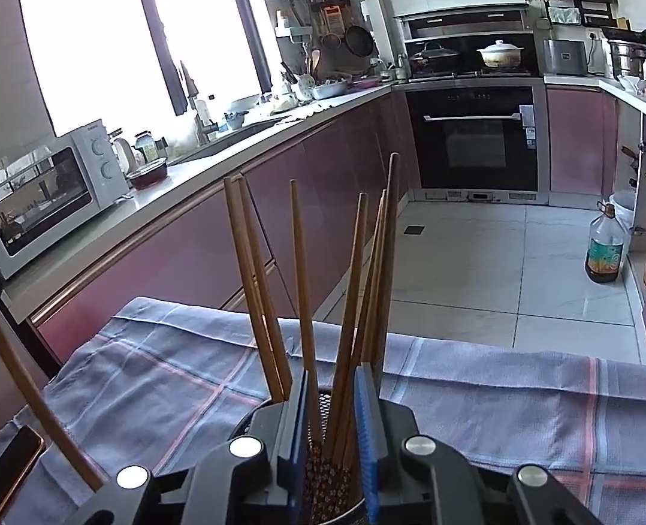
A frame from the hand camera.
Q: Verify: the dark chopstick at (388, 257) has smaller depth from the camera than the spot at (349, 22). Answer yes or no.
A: yes
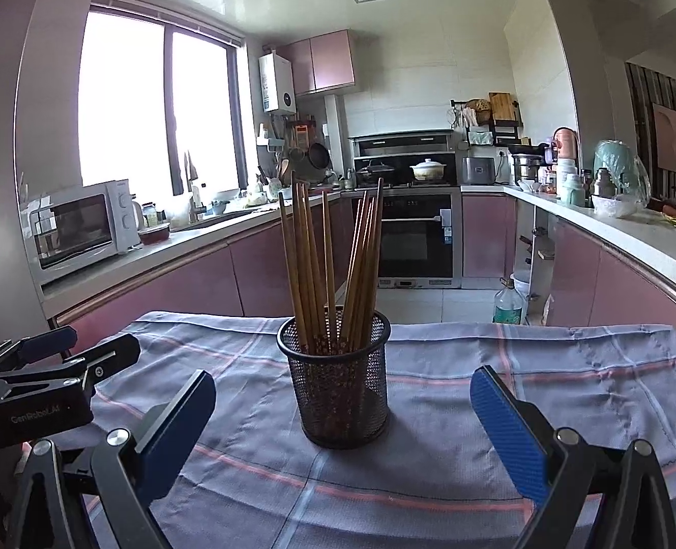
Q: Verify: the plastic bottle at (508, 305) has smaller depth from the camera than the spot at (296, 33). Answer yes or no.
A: yes
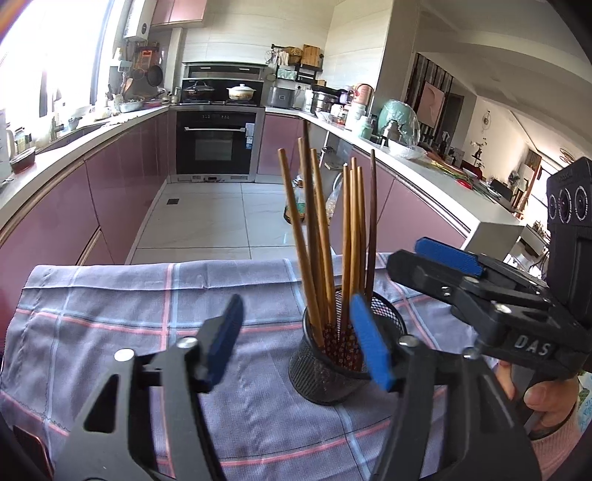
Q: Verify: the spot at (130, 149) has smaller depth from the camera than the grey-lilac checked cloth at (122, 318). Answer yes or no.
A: no
